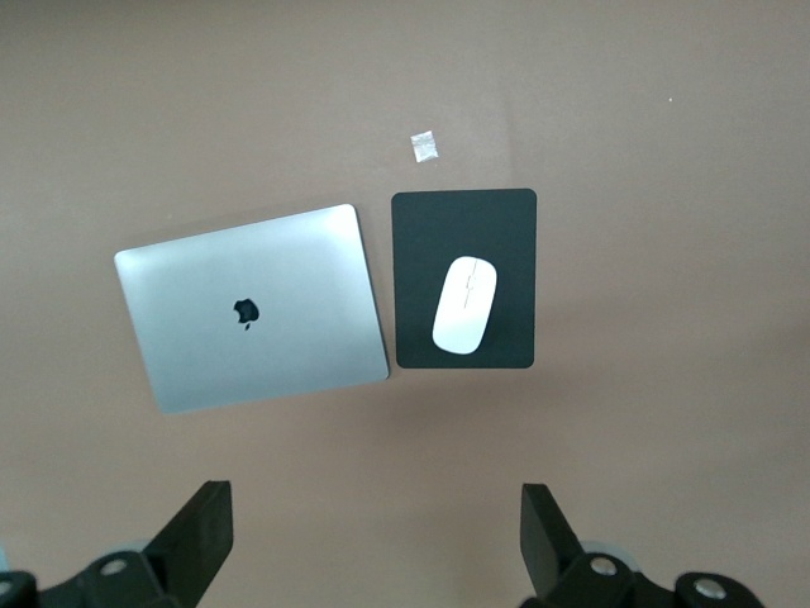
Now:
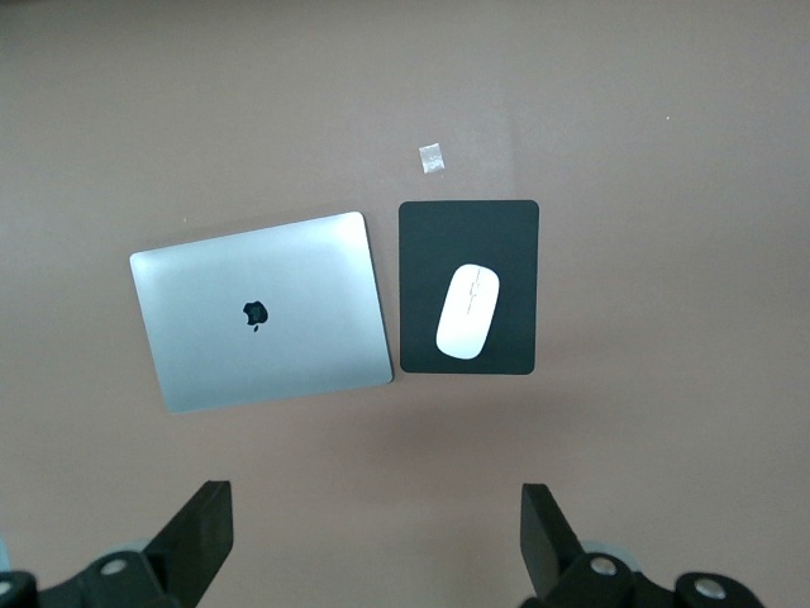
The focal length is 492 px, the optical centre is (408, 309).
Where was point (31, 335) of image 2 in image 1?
[17, 337]
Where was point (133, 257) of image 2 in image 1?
[118, 256]
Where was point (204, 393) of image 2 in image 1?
[197, 393]
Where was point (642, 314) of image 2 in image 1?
[644, 304]
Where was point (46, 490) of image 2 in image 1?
[41, 493]
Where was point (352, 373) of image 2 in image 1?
[347, 370]
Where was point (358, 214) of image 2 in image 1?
[350, 207]
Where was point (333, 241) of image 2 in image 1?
[324, 235]
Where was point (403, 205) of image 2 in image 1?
[395, 197]
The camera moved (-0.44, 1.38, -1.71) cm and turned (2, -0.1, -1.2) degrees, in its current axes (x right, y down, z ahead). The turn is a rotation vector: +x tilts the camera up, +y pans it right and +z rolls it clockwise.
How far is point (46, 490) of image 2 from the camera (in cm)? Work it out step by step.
In image 1: (41, 493)
Lens distortion: small
Without the rotation = (41, 493) rotated by (-2, 0.1, 1.2) degrees = (33, 505)
Parallax in y = 505 - 490 = 15 px
Pixels from centre = 505 - 309 = 196 px
Depth = (focal length * move down - pixels from centre * move ahead) / parallax = (492 * 1.38 - 196 * (-1.71)) / 15 = (678.96 - (-335.16)) / 15 = 1014.12 / 15 = 67.6 cm
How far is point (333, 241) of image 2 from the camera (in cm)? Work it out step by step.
In image 1: (324, 235)
Lens distortion: small
Without the rotation = (324, 235) rotated by (-2, 0.1, 1.2) degrees = (327, 251)
Parallax in y = 251 - 241 = 10 px
Pixels from centre = 251 - 309 = -58 px
Depth = (focal length * move down - pixels from centre * move ahead) / parallax = (492 * 1.38 - (-58) * (-1.71)) / 10 = (678.96 - 99.18) / 10 = 579.78 / 10 = 58.0 cm
